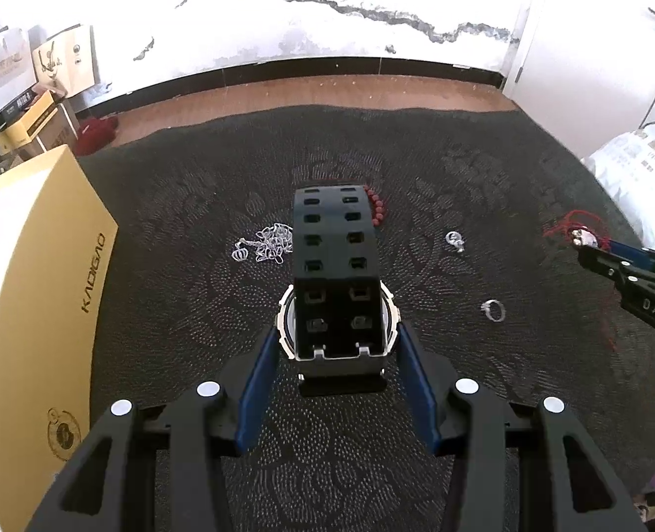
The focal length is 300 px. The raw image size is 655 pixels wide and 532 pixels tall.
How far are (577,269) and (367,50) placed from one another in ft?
4.798

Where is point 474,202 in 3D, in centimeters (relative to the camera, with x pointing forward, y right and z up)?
(27.9, 15.0, 6.4)

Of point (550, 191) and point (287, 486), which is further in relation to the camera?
point (550, 191)

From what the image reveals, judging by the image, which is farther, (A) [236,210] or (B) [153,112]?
(B) [153,112]

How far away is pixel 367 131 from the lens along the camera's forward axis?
331 mm

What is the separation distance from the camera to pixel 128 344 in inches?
7.65

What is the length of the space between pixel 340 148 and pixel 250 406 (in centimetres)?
29.0

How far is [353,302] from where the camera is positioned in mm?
102

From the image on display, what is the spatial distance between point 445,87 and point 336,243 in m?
1.676

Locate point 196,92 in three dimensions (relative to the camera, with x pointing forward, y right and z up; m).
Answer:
(1.238, -0.668, 0.863)

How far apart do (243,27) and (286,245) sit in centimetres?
136.1

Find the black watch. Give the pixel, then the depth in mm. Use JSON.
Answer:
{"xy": [335, 280], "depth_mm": 101}

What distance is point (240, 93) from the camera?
1.219 m

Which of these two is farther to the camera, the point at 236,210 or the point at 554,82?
the point at 554,82

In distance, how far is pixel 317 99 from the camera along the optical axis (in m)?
1.186

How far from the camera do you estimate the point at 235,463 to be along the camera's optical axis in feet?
0.520

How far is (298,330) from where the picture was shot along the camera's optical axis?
10.3 centimetres

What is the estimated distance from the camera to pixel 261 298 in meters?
0.221
